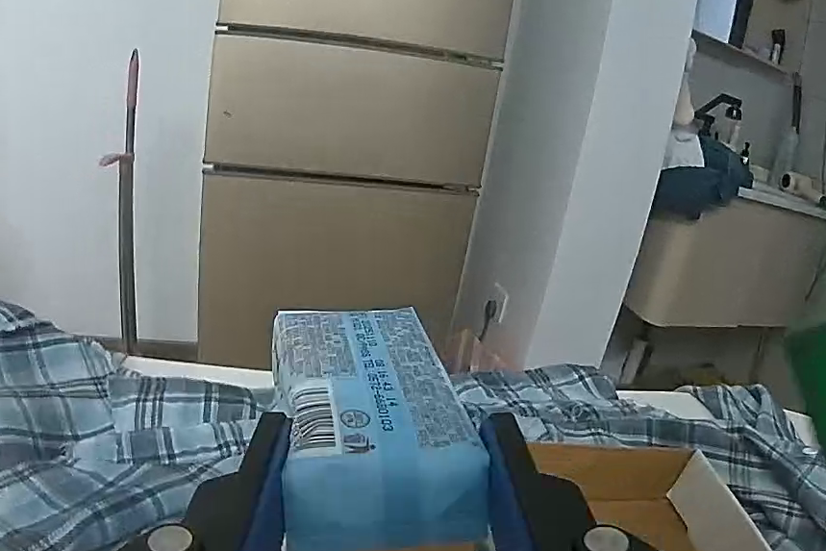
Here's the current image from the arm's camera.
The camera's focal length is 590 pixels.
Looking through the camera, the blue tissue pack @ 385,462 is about 11 centimetres away.
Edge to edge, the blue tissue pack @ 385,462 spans 4 centimetres.
